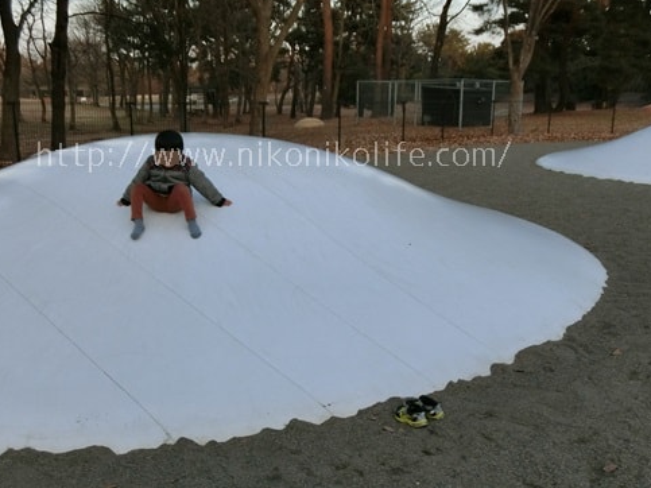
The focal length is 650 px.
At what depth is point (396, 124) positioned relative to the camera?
22569 millimetres

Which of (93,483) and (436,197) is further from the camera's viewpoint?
(436,197)

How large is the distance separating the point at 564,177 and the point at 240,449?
10391 mm

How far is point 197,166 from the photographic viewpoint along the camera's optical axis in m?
4.10

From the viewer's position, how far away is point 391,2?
94.0 feet

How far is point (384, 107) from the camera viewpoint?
24308 mm

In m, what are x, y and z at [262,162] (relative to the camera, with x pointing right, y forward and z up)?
(-0.48, 4.93, 0.62)

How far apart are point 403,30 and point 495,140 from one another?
22.7 m

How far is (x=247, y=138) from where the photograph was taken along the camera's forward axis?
5.46m

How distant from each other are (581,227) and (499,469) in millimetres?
5608

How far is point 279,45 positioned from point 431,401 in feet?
48.3

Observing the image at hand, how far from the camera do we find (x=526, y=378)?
3.63m

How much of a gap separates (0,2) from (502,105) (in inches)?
725

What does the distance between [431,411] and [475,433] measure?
0.75 ft

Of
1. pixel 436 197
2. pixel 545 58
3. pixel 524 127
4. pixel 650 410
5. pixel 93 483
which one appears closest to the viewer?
pixel 93 483

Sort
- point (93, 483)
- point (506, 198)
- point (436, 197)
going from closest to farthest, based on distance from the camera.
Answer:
1. point (93, 483)
2. point (436, 197)
3. point (506, 198)

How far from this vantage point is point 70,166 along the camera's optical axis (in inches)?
184

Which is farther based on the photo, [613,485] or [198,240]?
[198,240]

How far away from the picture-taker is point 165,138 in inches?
148

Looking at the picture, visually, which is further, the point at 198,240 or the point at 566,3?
the point at 566,3

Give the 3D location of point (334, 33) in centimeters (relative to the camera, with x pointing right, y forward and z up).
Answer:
(54, 3728, 1218)

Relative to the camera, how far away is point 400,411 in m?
3.17

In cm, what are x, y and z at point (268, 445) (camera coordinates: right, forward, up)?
(-26, 291, -91)
